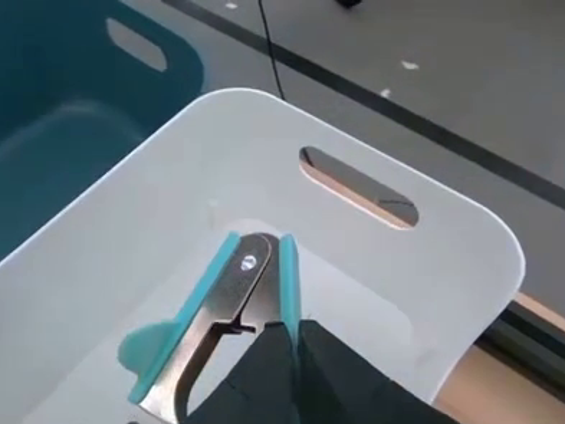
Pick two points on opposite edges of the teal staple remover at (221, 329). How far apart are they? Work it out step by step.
True size ~ 5.6 cm
Edges: (143, 408), (297, 254)
Size in pixels = sqrt((297 - 143)**2 + (408 - 254)**2) = 218 px
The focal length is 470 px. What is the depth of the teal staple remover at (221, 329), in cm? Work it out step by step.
Depth = focal length * true size / size in pixels = 470 * 5.6 / 218 = 12.1 cm
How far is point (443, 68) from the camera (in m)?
1.170
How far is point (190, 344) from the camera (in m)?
0.120
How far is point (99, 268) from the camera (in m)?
0.192
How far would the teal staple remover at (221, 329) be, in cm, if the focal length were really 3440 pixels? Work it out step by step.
Depth = focal length * true size / size in pixels = 3440 * 5.6 / 218 = 88.4 cm
